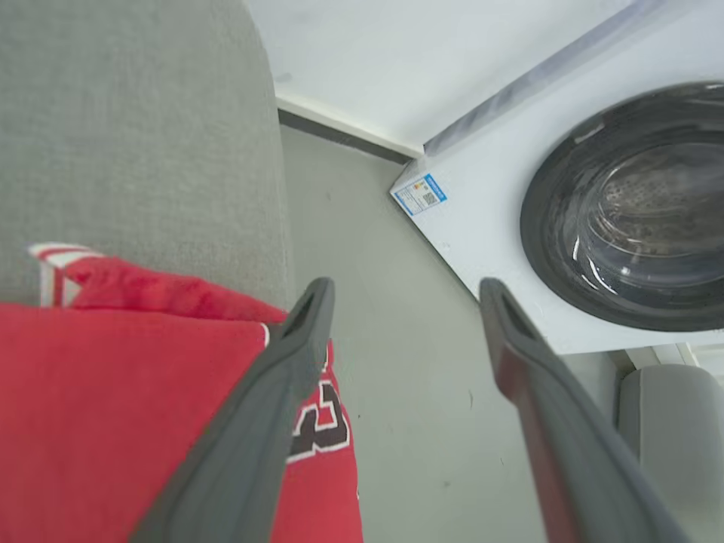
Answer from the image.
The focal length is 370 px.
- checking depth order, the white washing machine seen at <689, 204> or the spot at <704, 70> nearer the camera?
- The spot at <704, 70>
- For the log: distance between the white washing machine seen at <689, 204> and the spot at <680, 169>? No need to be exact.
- 7 centimeters
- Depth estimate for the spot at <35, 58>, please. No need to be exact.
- 17 centimeters
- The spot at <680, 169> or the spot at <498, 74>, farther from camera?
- The spot at <498, 74>
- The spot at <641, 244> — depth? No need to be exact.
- 66 centimeters
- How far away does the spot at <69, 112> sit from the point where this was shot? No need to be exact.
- 18 centimeters
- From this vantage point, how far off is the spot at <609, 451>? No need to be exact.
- 6 centimeters
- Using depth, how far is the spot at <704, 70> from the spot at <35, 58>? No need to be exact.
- 72 centimeters
